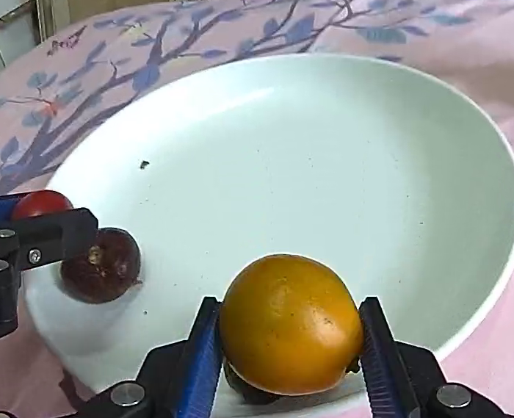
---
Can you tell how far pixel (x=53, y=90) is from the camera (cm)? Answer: 44.5 centimeters
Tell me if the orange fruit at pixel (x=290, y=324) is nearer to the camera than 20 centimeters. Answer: yes
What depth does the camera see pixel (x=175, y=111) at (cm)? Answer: 30.7 centimeters
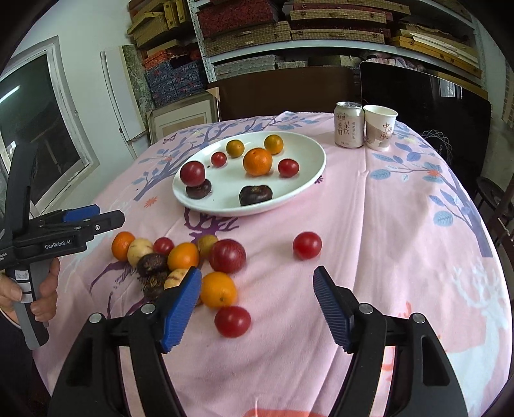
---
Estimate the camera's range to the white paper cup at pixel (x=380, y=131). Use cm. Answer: 29.9 centimeters
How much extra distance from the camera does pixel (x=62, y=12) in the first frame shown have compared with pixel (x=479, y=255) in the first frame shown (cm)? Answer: 106.2 centimeters
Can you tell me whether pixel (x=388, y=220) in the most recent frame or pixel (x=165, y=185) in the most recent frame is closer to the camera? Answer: pixel (x=388, y=220) in the most recent frame
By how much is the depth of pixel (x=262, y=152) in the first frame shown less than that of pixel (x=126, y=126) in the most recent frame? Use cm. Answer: 85.6 centimeters
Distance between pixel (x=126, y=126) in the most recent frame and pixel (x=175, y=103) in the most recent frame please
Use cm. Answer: 42.0 centimeters
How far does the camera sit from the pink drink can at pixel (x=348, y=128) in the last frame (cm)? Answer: 32.8 centimeters
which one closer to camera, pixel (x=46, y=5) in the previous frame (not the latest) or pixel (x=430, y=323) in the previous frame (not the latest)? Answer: pixel (x=430, y=323) in the previous frame (not the latest)
